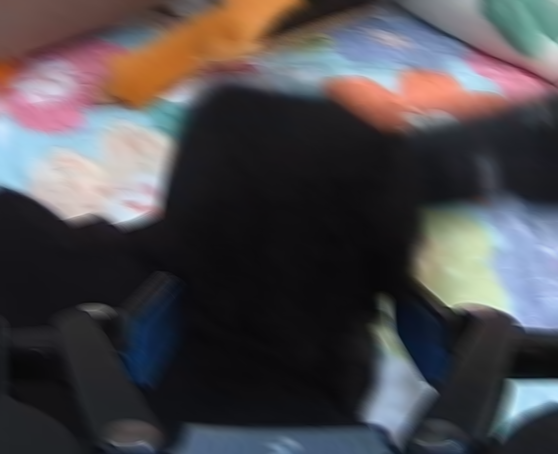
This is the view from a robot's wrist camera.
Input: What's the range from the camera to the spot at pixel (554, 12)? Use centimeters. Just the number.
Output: 43.1
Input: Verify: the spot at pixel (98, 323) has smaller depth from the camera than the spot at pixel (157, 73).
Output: yes
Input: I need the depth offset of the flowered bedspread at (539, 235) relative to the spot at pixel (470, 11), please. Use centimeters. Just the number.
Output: -14.2
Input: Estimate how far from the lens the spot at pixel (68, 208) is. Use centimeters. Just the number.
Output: 30.3
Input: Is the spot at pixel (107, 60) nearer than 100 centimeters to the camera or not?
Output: yes
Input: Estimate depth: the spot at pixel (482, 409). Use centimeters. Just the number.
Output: 6.7
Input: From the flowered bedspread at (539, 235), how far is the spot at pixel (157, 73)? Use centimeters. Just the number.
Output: 29.4
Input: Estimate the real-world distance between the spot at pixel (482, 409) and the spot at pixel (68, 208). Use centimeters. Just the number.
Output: 28.6
